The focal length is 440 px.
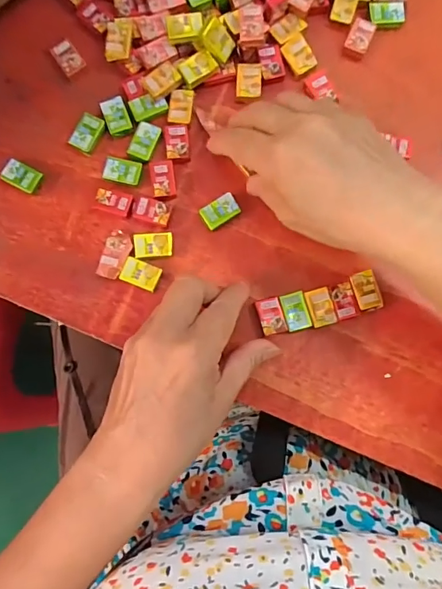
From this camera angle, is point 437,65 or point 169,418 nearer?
point 169,418

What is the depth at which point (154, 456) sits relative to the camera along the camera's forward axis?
0.755ft

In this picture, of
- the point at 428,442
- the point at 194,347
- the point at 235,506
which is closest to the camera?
the point at 194,347

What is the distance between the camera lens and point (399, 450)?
29.7 cm

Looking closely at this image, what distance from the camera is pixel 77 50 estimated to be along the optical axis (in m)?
0.316

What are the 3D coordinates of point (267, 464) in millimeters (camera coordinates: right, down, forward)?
(34, 122, 313)

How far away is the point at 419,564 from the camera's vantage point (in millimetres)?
216

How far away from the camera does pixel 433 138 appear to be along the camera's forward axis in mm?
314

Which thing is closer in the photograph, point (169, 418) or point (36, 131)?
point (169, 418)

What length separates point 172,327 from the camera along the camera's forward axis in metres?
0.240

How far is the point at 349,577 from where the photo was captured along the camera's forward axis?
20.3cm

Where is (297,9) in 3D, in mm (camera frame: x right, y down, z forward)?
(55, -206, 315)

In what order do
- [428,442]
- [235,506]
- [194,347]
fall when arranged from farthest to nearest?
[428,442] → [235,506] → [194,347]

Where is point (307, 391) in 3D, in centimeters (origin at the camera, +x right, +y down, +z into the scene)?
(6.0, 6.7, 30.1)

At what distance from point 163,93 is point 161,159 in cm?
4.6

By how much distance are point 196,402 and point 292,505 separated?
3.59 inches

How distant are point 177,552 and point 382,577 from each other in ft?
0.328

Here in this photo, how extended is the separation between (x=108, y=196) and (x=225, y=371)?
14.7cm

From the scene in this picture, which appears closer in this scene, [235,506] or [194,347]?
[194,347]

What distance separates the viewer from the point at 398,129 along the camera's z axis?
31.5 centimetres

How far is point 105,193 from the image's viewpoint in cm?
30.5

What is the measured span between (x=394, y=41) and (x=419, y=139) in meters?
0.079

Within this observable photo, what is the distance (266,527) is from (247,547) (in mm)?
39
